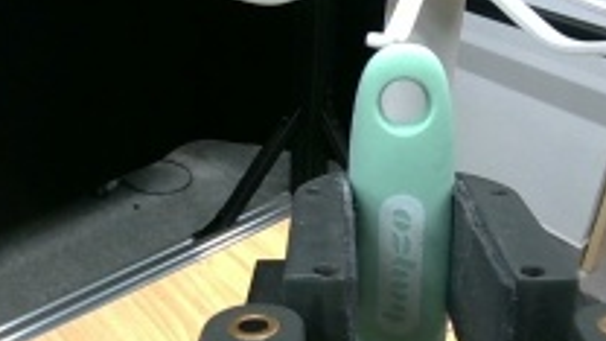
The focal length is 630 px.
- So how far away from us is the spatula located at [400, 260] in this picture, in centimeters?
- ~10.6 centimeters
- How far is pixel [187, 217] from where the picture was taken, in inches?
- ~69.6 inches
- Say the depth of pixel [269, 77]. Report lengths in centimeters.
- ~195.3 centimeters
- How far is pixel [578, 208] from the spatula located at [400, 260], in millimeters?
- ~1557 millimeters
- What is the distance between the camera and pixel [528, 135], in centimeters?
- ~154.7 centimeters
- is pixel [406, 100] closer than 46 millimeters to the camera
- no
